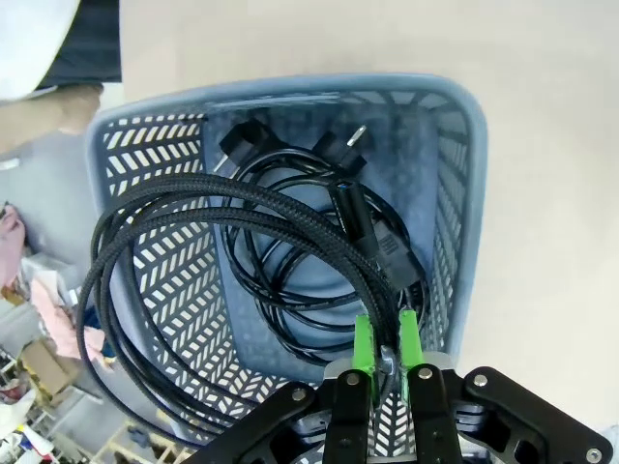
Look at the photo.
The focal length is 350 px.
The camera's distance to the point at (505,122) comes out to 23 cm.
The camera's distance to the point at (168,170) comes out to 26 cm.
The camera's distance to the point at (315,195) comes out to 28 cm.
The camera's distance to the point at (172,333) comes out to 28 cm.
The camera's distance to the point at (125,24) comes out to 28 cm.
